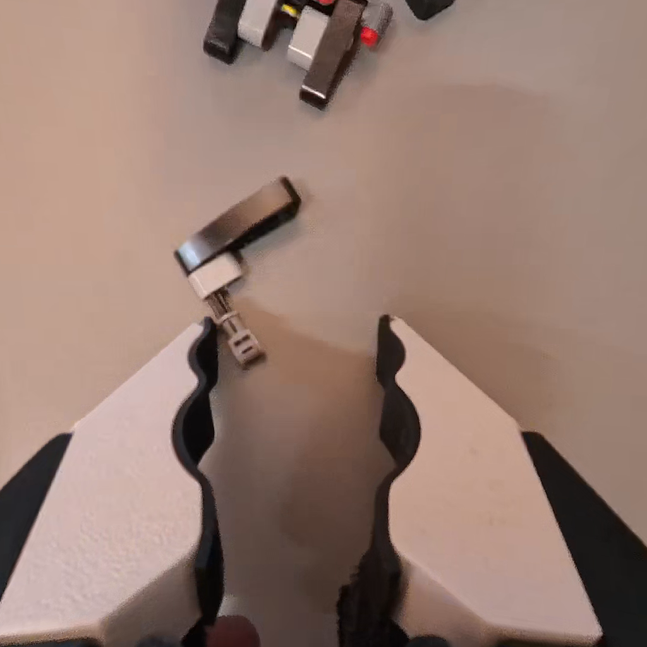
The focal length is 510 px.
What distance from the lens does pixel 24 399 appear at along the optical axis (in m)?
0.145

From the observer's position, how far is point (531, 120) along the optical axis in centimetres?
17.5

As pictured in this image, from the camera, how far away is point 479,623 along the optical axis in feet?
0.195

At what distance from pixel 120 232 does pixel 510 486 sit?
13.0 cm

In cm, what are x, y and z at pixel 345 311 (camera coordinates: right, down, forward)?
(0.6, -0.3, 16.0)

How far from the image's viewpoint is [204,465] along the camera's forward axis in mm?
149

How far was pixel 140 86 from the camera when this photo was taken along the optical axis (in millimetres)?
162

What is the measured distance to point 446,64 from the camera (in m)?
0.175

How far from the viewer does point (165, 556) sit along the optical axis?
66 mm

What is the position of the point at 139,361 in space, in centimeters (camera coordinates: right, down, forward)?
(-5.6, 1.2, 15.1)

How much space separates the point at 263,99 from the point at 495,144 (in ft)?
0.246

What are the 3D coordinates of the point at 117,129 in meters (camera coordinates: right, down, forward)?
(-0.064, -0.058, 0.160)

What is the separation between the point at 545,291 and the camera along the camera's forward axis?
16.8cm

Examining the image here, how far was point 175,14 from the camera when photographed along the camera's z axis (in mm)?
167
